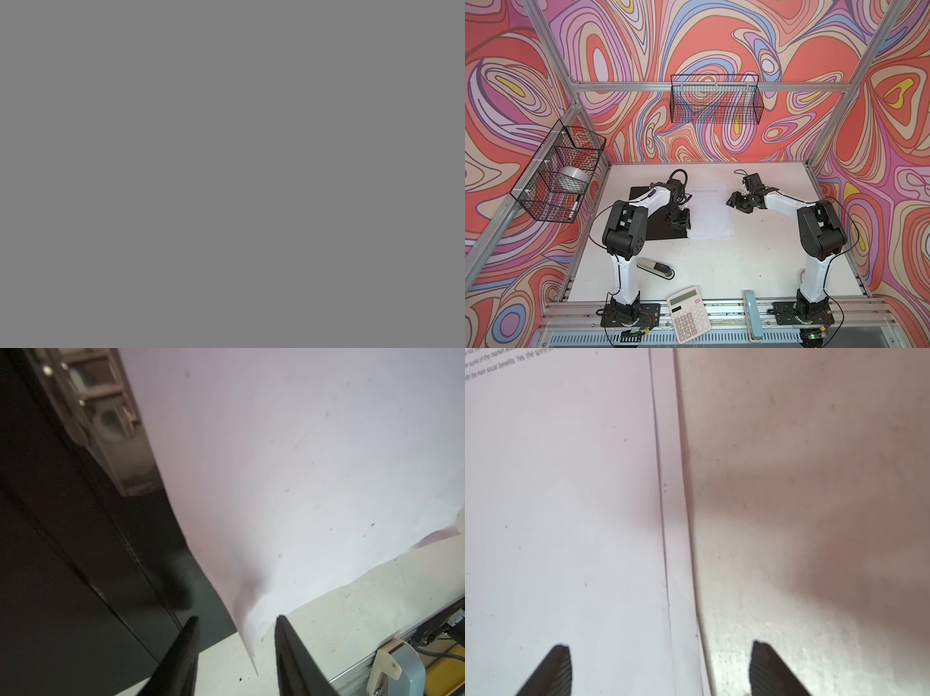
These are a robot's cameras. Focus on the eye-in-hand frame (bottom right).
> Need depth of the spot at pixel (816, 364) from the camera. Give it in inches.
3.9 in
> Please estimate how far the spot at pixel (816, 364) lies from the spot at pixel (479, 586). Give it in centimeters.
21.4 cm
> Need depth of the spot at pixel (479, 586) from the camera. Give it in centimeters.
19.6 cm
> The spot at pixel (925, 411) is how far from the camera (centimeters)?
9.3 cm
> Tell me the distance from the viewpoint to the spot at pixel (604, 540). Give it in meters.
0.147 m
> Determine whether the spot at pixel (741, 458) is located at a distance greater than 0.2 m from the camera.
nope
